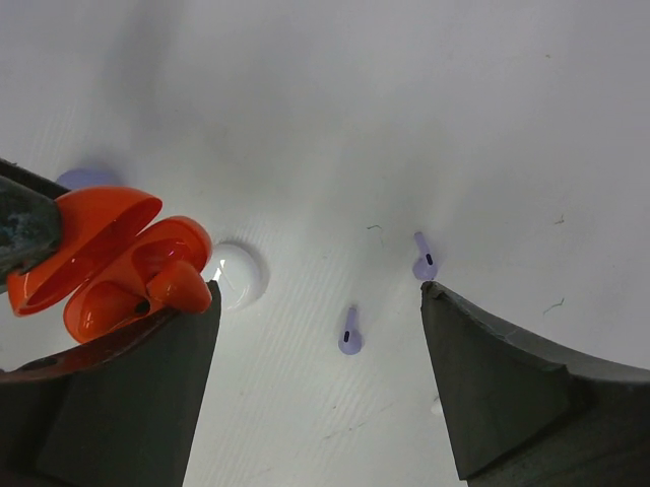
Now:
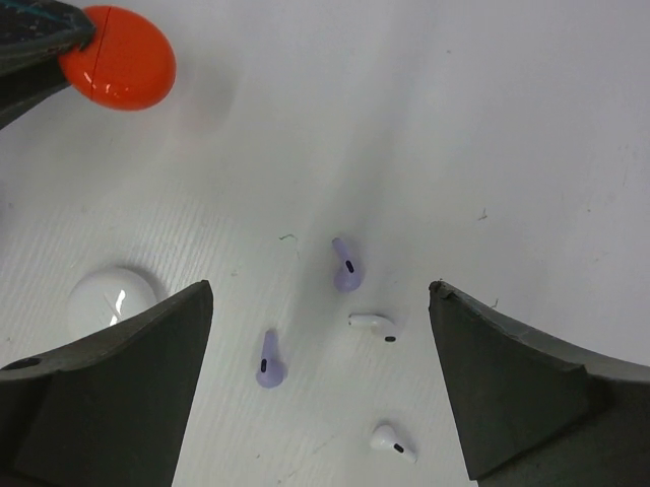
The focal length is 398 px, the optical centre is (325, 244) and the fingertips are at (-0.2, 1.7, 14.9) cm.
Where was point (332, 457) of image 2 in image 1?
[395, 416]
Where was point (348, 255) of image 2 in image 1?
[429, 247]
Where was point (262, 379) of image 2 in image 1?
[344, 347]
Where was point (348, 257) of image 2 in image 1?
[429, 250]
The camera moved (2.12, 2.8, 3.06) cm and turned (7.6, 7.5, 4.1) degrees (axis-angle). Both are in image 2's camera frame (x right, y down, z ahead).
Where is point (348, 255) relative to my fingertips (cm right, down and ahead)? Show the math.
Same point in image 1: (429, 247)
Lens distortion: small
Without the rotation = (429, 247) rotated by (-7.6, -7.5, -4.1) degrees = (377, 294)
Parallax in y = 294 - 255 = 39 px
Pixels from centre = 294 - 244 = 50 px
Depth = (focal length * move down - pixels from centre * move ahead) / parallax = (398 * 2.8 - 50 * 3.06) / 39 = (1114.4 - 153) / 39 = 961.4 / 39 = 24.7 cm
Right of the camera = (x - centre x) * depth / focal length = (348 - 325) * 24.7 / 398 = 1.4 cm
Down from the camera = (y - centre y) * depth / focal length = (255 - 244) * 24.7 / 398 = 0.7 cm
Offset = (right, down, depth) - fingertips = (1.4, 0.7, 24.7) - (-0.2, 1.7, 14.9) = (1.6, -1.0, 9.8) cm
Would the fingertips close on that exact spot? no
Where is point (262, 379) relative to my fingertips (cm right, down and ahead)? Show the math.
Same point in image 1: (344, 347)
Lens distortion: small
Without the rotation = (344, 347) rotated by (-7.6, -7.5, -4.1) degrees = (301, 406)
Parallax in x = 301 - 262 = 39 px
Pixels from centre = 301 - 325 = -24 px
Depth = (focal length * move right - pixels from centre * move ahead) / parallax = (398 * 2.12 - (-24) * 3.06) / 39 = (843.76 - (-73.44)) / 39 = 917.2 / 39 = 23.5 cm
Right of the camera = (x - centre x) * depth / focal length = (262 - 325) * 23.5 / 398 = -3.7 cm
Down from the camera = (y - centre y) * depth / focal length = (379 - 244) * 23.5 / 398 = 8.0 cm
Offset = (right, down, depth) - fingertips = (-3.7, 8.0, 23.5) - (-0.2, 1.7, 14.9) = (-3.5, 6.3, 8.6) cm
Would the fingertips close on that exact spot? no
